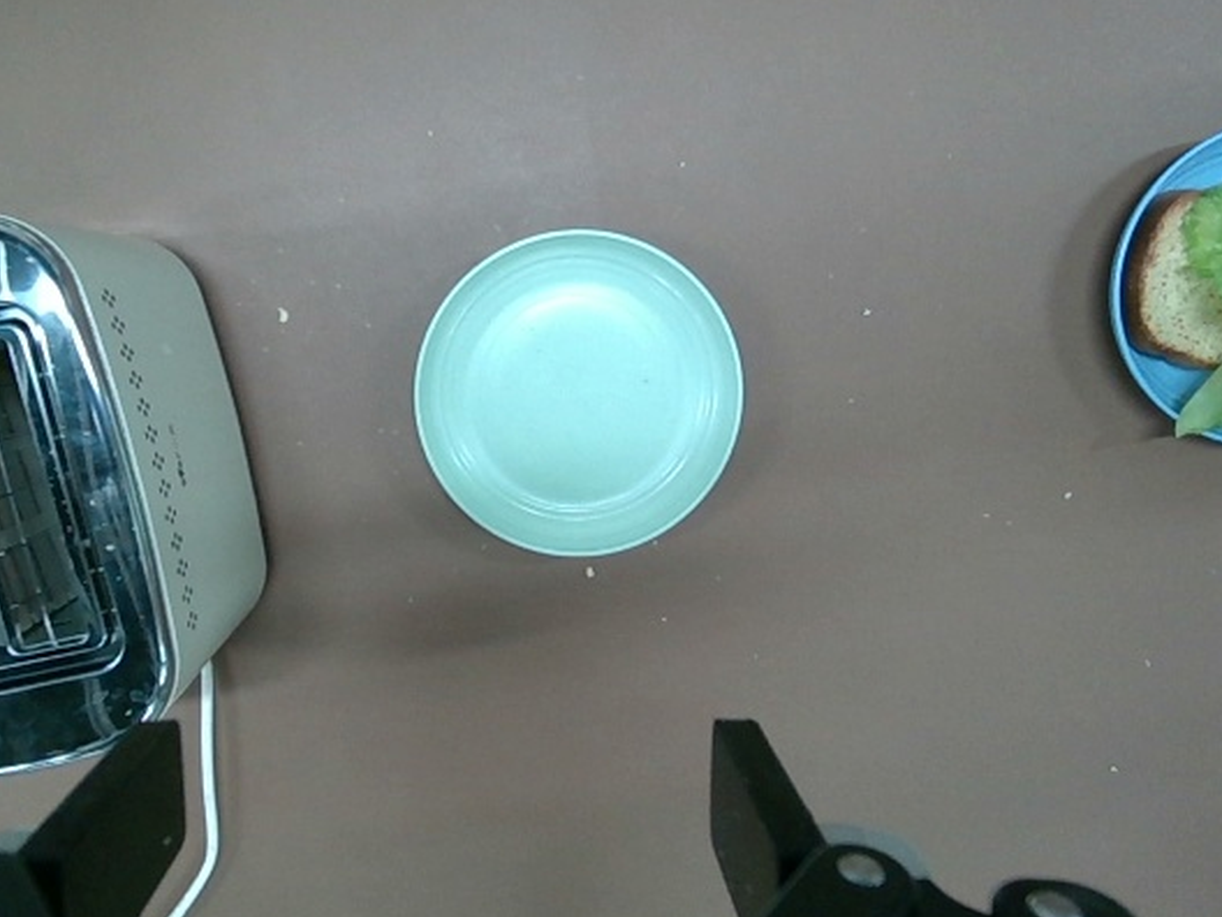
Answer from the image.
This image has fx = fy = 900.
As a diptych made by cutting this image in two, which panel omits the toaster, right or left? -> right
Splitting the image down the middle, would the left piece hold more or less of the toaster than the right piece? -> more
